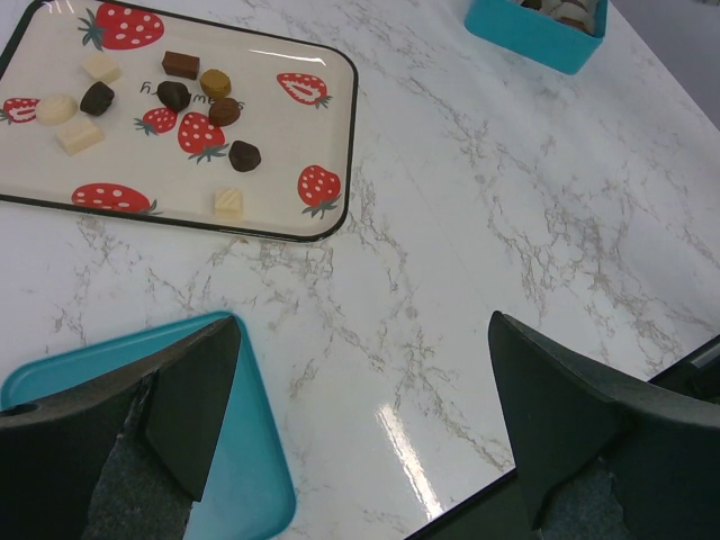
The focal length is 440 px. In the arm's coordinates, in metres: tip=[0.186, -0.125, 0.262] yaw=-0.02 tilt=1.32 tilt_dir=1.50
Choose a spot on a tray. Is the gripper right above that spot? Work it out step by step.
Tray: at (300, 128)
Where the gripper would land: (304, 417)
Gap right in the picture ≈ -0.023 m
Gap up in the picture ≈ 0.303 m
Picture right, in the arm's axes = (cos(yaw), sin(yaw)) = (cos(-0.02), sin(-0.02)) = (1.000, -0.020)
Picture up, in the arm's axes = (-sin(yaw), cos(yaw)) = (0.020, 1.000)
Move = gap right * picture right + gap up * picture up = -0.023 * (1.000, -0.020) + 0.303 * (0.020, 1.000) = (-0.017, 0.303) m
Target = tip + move = (0.186, -0.125) + (-0.017, 0.303) = (0.169, 0.178) m
Distance to move = sqrt((-0.017)^2 + 0.303^2) = 0.303 m
Lined up (within 0.02 m)? 0.303 >= 0.02, so no
